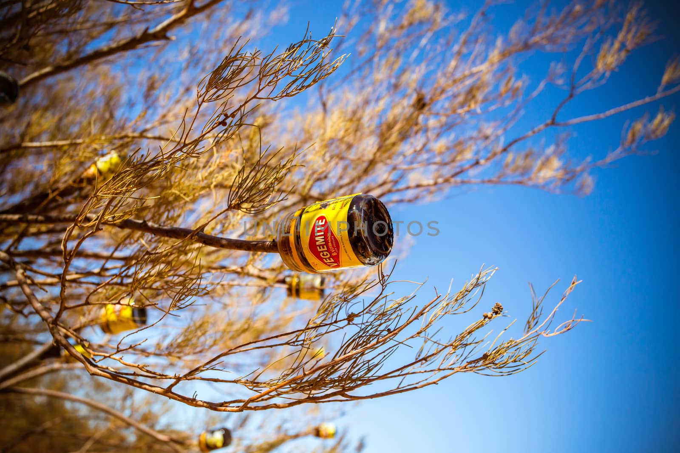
Query: Depth reading at the red logo on label at <324, 243>?
Result: 17.9 inches
Query: Has the vegemite jar at <336, 234> got more than 30 inches of space between it and the camera?
Result: no
Query: Any idea how far the yellow label at <328, 235> is from the spot at <103, 189>?
Result: 8.6 inches
Query: Where along the depth axis is the yellow label at <328, 235>, counting from the camera?
Result: 17.9 inches
Query: Let me know the depth of the spot at <103, 189>.
Result: 18.0 inches
Query: Looking at this photo, what's the depth of the spot at <353, 210>?
Result: 18.0 inches
